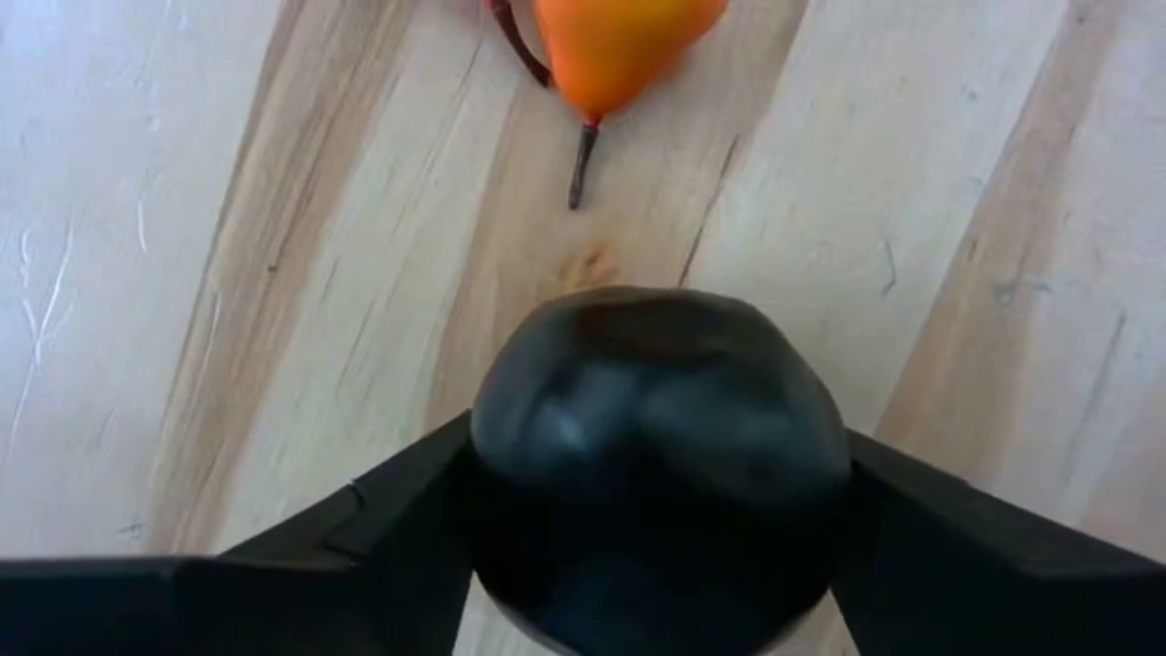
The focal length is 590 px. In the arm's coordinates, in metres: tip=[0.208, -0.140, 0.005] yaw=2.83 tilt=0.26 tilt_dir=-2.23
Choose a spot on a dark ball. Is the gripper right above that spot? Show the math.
Dark ball: pixel (662, 434)
Going straight down, the gripper lands at: (642, 436)
Gap right in the image ≈ -0.004 m
Gap up in the image ≈ 0.010 m
Image right, in the arm's axes = (cos(yaw), sin(yaw)) = (cos(2.83), sin(2.83)) = (-0.952, 0.307)
Image up, in the arm's axes = (-sin(yaw), cos(yaw)) = (-0.307, -0.952)
Move = gap right · image right + gap up · image up = -0.004 · (-0.952, 0.307) + 0.010 · (-0.307, -0.952) = (0.001, -0.011) m
Goal = tip + move = (0.208, -0.140) + (0.001, -0.011) = (0.209, -0.151) m
Length of the move = √(0.001² + (-0.011)²) = 0.011 m
Lined up (within 0.02 m)? 0.011 < 0.02, so yes
